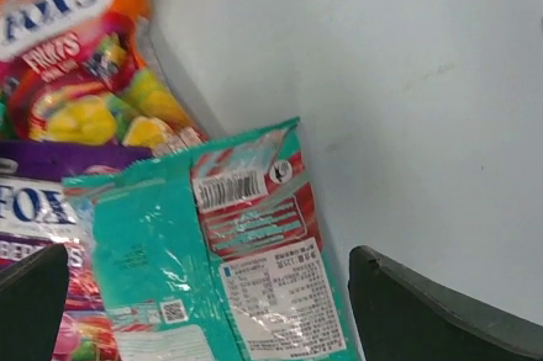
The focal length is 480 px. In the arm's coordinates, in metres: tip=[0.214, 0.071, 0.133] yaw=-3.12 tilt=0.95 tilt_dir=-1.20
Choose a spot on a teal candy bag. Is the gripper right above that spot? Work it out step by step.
Teal candy bag: pixel (227, 313)
Spot straight below the gripper: (292, 233)
Gap right in the picture ≈ -0.031 m
Gap up in the picture ≈ -0.040 m
Picture right, in the arm's axes = (cos(yaw), sin(yaw)) = (cos(-3.12), sin(-3.12)) = (-1.000, -0.022)
Picture up, in the arm's axes = (-sin(yaw), cos(yaw)) = (0.022, -1.000)
Move = gap right × picture right + gap up × picture up = -0.031 × (-1.000, -0.022) + (-0.040) × (0.022, -1.000) = (0.030, 0.041) m
Goal = tip + move = (0.214, 0.071) + (0.030, 0.041) = (0.244, 0.112) m
Length of the move = √(0.030² + 0.041²) = 0.051 m
Lined up (within 0.02 m)? 0.051 ≥ 0.02, so no
